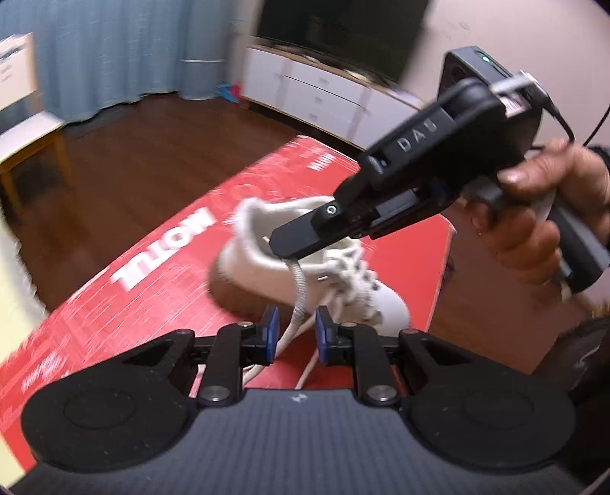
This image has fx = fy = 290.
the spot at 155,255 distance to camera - 33.7cm
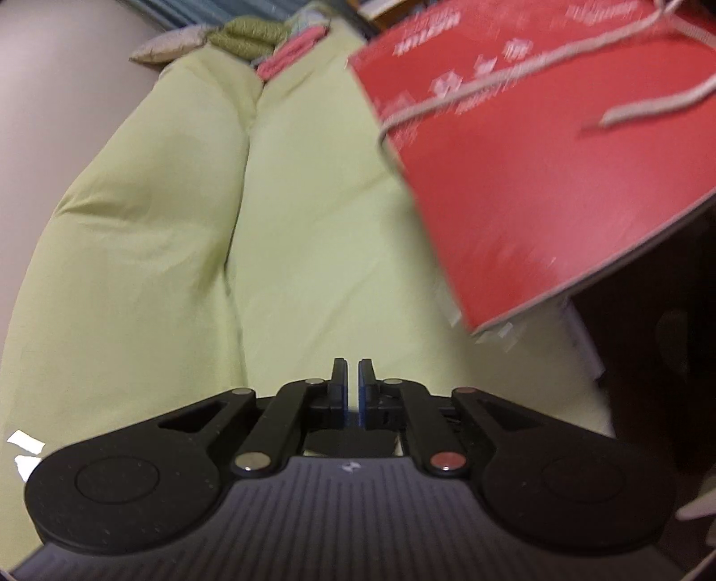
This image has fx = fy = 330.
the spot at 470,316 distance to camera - 16.1cm
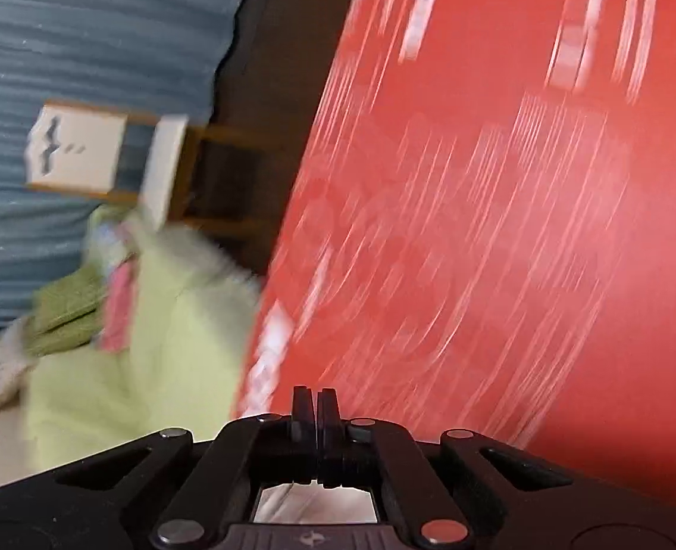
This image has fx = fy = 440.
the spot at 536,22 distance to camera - 20.0cm
